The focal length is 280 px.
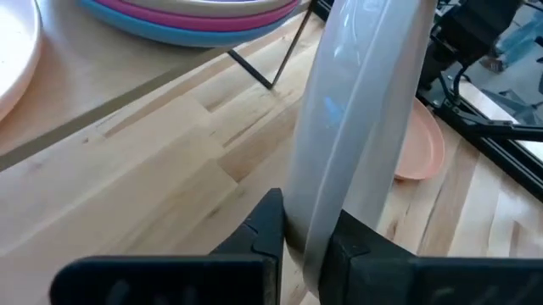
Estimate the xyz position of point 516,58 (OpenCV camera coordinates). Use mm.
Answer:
(1886, -754, 2110)

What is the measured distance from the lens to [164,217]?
10.88 inches

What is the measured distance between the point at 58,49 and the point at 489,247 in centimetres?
54.4

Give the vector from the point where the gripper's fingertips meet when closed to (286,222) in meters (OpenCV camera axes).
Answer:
(-0.006, 0.001, -0.028)

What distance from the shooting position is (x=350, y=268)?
62 mm

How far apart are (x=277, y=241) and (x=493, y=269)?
0.041 m

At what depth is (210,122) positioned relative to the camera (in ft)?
1.139

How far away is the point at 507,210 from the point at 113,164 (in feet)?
1.935

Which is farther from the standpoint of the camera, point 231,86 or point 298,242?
point 231,86

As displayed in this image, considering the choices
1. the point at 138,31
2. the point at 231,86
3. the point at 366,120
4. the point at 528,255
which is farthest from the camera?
the point at 528,255

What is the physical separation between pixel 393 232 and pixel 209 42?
32.0cm

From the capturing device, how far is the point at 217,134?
343 millimetres

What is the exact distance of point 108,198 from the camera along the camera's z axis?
0.268 meters

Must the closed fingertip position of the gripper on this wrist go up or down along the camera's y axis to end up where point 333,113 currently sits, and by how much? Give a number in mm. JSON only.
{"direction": "up", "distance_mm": 29}

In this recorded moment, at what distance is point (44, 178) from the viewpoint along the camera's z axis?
258mm

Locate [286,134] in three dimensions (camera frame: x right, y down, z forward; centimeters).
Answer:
(1.8, -2.9, 37.8)

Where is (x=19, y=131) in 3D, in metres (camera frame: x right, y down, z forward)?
(-0.125, -0.012, 0.135)

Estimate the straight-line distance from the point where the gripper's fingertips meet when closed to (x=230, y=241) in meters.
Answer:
0.049

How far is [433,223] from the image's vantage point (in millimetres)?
387

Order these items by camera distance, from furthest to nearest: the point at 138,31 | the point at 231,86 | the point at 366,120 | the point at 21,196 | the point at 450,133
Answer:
1. the point at 450,133
2. the point at 231,86
3. the point at 21,196
4. the point at 138,31
5. the point at 366,120

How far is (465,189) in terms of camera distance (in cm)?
44.4

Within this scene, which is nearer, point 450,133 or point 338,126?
point 338,126

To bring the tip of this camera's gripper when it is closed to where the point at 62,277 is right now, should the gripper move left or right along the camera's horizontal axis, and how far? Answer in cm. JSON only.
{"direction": "left", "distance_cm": 3.7}

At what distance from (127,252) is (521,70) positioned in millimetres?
2885

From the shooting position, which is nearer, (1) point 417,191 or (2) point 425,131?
(1) point 417,191

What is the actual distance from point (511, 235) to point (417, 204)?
178mm

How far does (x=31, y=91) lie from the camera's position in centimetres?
14.5
